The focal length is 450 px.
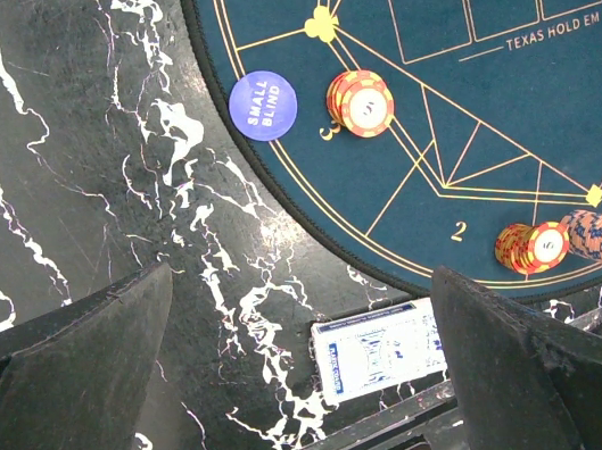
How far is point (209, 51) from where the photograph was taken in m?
0.299

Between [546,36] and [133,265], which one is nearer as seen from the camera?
[133,265]

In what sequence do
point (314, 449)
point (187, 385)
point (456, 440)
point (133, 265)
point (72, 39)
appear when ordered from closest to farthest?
point (72, 39), point (133, 265), point (187, 385), point (314, 449), point (456, 440)

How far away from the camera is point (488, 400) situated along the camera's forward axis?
10.3cm

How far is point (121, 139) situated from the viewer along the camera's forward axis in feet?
0.993

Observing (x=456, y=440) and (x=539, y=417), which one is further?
(x=456, y=440)

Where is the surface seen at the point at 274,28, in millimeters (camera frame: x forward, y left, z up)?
(305, 18, 135)

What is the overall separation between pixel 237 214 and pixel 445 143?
0.572ft

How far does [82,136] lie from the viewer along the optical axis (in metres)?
0.297

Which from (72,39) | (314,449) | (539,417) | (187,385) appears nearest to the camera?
(539,417)

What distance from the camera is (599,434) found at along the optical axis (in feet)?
0.209

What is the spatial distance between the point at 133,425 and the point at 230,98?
0.231 meters

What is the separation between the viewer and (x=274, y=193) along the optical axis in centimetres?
33.4

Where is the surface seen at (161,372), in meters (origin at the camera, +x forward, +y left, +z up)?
(0.347, 0.109, -0.114)

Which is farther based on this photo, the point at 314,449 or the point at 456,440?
the point at 456,440

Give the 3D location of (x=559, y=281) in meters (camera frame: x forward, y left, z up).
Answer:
(0.414, -0.243, -0.053)

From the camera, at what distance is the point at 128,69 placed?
0.294 meters

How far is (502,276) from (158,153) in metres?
0.309

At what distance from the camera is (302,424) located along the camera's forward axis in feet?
1.273

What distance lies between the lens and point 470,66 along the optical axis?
34.5cm

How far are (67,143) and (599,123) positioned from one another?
16.88 inches

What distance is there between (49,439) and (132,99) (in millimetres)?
258

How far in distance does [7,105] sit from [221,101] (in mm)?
135
